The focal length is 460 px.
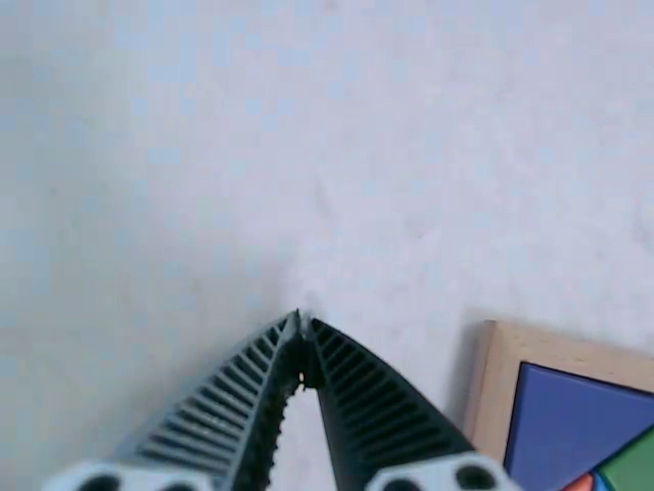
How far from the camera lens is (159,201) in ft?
0.436

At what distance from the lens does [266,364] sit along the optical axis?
0.110 metres

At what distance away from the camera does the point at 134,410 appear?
125mm

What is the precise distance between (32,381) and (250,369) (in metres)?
0.064

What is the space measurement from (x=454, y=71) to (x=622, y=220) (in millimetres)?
68

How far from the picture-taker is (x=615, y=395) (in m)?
0.123

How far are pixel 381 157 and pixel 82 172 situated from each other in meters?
0.086

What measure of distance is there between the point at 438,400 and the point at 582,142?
90mm

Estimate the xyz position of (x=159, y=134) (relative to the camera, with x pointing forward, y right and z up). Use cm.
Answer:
(13.6, -4.6, 3.1)

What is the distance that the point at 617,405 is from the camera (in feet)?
0.401

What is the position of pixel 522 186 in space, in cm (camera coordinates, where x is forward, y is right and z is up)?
(14.1, 6.2, 1.6)

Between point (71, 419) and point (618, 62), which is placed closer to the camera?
point (71, 419)

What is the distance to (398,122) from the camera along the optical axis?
0.141m

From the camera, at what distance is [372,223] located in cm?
13.6

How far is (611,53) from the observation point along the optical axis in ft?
0.492

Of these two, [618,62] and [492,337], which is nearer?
[492,337]

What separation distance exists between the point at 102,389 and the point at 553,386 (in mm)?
119

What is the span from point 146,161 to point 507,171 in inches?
4.21

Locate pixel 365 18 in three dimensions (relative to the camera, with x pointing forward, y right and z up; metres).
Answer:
(0.145, 0.015, 0.069)

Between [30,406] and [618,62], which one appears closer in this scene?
[30,406]

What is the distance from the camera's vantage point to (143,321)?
12.8 cm
